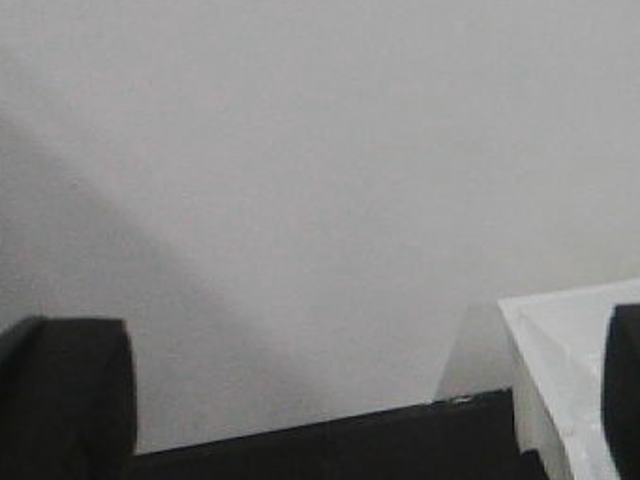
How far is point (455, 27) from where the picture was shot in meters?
0.692

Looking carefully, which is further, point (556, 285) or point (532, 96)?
point (556, 285)

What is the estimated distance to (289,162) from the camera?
0.730 m

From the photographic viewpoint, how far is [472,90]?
712mm

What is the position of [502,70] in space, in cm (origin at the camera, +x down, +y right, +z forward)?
(-13.2, 14.3, 70.7)

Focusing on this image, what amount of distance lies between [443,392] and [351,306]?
11.6 centimetres

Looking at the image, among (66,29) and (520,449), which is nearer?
(66,29)

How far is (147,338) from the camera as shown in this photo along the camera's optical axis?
0.785m

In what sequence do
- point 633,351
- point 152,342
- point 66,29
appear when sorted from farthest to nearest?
1. point 152,342
2. point 66,29
3. point 633,351

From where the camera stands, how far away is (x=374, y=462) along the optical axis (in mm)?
753

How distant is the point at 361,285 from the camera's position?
2.539 feet

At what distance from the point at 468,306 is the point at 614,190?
156mm

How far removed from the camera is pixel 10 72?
0.696 m

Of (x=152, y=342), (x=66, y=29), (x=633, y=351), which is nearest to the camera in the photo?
(x=633, y=351)

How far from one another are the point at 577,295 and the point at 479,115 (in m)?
0.159

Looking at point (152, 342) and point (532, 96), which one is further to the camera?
point (152, 342)

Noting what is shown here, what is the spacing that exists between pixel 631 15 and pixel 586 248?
197 millimetres

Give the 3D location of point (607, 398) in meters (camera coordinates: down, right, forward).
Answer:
(0.019, 0.035, 0.113)

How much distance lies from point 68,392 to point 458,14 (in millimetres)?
631

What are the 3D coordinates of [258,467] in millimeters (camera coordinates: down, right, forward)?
(181, -48, 774)

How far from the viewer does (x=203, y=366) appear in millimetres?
797

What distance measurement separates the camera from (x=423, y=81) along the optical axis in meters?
0.708
